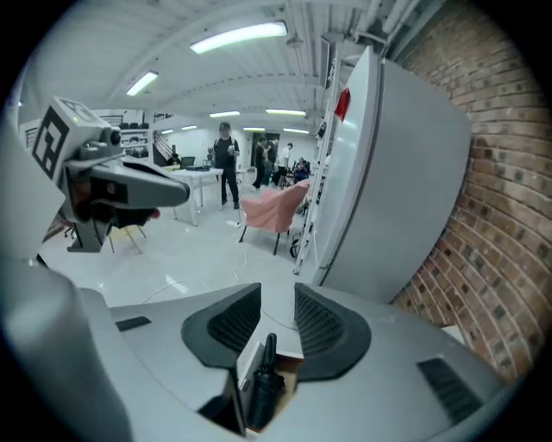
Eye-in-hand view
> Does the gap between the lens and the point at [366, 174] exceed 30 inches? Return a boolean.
False
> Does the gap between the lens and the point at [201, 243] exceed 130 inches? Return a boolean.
False
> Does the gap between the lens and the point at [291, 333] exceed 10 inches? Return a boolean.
True
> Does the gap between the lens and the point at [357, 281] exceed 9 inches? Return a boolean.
True
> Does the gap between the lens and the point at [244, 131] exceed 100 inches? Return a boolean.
True
